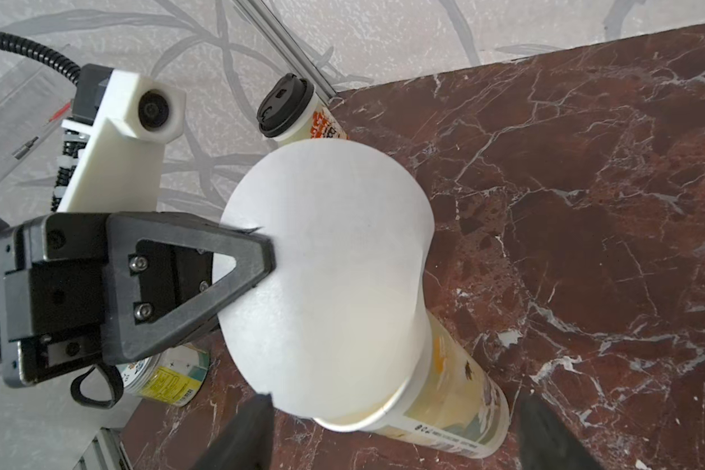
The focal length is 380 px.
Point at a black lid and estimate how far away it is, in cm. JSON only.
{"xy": [282, 106], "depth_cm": 46.2}
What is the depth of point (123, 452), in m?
0.577
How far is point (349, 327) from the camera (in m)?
0.173
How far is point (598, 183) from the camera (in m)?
0.378
